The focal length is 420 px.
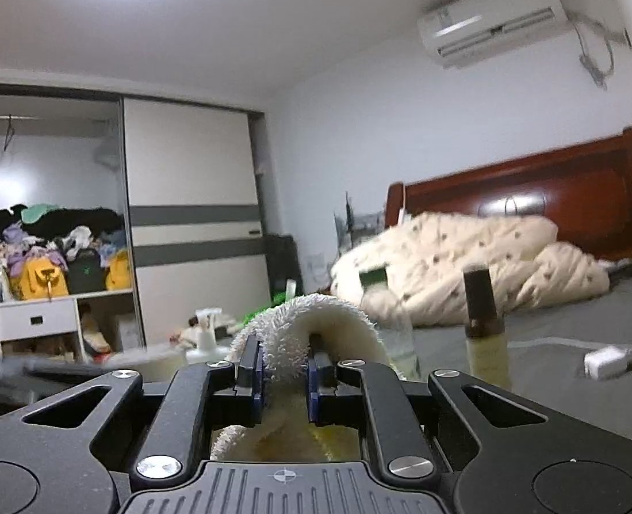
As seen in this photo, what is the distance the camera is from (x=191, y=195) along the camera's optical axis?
2680 mm

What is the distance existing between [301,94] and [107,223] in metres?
1.606

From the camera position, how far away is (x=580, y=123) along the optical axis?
67.83 inches

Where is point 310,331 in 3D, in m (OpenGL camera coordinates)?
(-0.001, -0.021, -0.119)

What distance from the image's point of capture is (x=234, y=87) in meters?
2.872

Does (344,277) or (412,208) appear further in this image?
(412,208)

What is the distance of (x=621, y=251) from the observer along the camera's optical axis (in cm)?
154.3

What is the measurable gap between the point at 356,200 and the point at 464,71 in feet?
3.444

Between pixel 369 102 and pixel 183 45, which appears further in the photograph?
pixel 369 102

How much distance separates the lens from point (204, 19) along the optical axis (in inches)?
76.76

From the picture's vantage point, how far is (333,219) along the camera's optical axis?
2849 mm

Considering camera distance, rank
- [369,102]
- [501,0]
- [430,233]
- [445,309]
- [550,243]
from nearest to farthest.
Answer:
[445,309] < [550,243] < [430,233] < [501,0] < [369,102]

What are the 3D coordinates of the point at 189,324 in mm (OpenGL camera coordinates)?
(-772, -422, -2550)

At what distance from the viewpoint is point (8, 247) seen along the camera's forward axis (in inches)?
79.43

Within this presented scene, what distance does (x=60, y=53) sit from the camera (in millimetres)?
1869

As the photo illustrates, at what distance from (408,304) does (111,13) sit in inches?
74.02

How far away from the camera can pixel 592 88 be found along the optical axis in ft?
5.419

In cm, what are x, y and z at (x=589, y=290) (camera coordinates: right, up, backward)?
(77.5, -10.1, -104.0)

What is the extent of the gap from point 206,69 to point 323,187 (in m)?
1.103

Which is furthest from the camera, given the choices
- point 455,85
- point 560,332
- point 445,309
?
point 455,85

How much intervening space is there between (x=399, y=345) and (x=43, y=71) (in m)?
2.565

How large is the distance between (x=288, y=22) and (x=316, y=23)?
0.540 ft

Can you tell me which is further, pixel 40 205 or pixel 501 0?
pixel 40 205
